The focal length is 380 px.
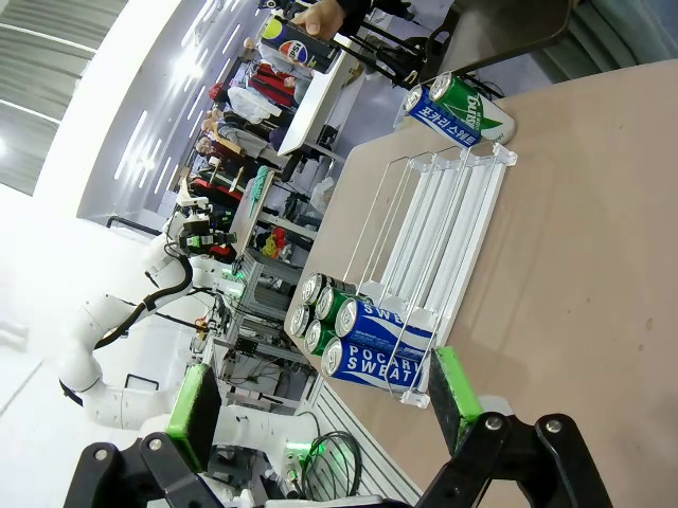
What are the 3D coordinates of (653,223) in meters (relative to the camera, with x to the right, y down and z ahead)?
(0.304, -0.038, 0.285)

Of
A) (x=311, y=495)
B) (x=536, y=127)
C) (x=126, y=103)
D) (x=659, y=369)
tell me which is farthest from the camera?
(x=126, y=103)

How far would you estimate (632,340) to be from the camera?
27.4 cm

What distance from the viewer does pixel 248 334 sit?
282.1cm

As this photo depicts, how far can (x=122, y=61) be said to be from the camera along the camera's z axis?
334.2 centimetres

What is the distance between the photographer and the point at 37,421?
8.170 feet

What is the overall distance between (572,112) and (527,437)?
18.75 inches

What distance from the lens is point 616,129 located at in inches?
13.72

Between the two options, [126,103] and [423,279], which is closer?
[423,279]

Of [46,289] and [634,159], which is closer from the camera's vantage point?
[634,159]

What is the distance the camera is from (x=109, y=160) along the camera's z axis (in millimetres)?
3709

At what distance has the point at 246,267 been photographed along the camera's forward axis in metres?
2.669

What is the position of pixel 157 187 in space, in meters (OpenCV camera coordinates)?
(-2.539, -1.040, 4.887)

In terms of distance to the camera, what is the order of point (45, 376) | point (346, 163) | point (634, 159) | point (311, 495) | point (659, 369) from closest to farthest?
point (659, 369)
point (634, 159)
point (311, 495)
point (346, 163)
point (45, 376)

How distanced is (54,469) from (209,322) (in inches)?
77.95

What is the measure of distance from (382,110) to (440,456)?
10.536 ft

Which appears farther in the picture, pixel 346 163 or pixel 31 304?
pixel 31 304

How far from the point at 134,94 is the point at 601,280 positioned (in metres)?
4.627

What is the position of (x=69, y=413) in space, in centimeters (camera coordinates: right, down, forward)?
(-252.1, 140.5, 276.8)

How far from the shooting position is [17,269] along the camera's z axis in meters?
2.963

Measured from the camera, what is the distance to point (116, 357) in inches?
105.07

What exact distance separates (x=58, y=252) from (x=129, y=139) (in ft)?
5.269

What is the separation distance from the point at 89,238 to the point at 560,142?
161.13 inches
